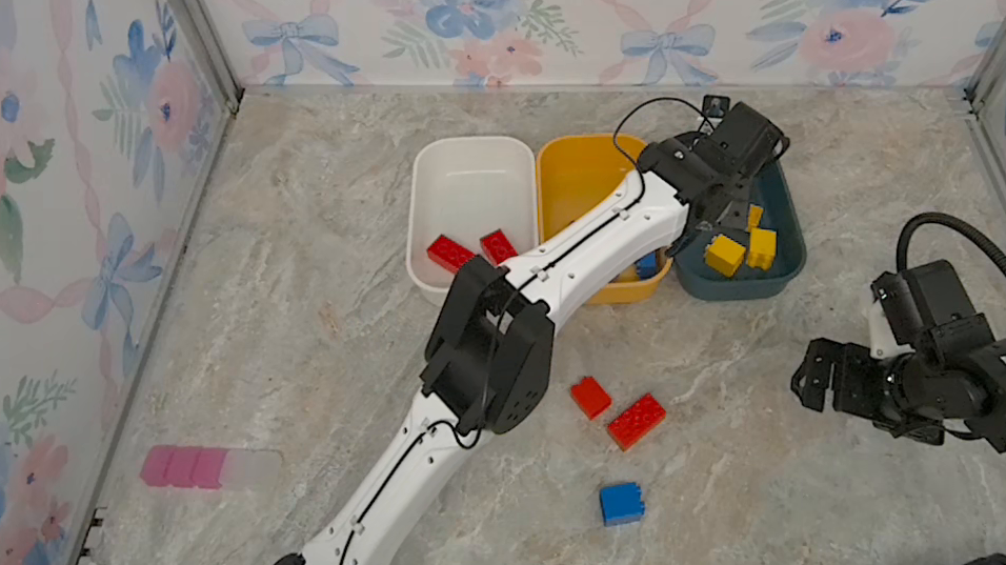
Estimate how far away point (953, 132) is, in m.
1.19
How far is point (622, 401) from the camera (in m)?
0.92
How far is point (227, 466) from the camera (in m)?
0.85
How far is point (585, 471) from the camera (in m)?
0.87
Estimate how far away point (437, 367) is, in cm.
65.0
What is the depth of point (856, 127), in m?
1.19
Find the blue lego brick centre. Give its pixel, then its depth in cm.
(624, 502), 84.4 cm
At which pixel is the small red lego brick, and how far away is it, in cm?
(592, 399), 91.3 cm
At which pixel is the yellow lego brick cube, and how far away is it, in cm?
(725, 256), 101.2 cm
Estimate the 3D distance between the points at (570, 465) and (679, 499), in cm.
12.2
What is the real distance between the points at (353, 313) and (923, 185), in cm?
80.8
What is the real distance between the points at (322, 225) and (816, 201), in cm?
68.7
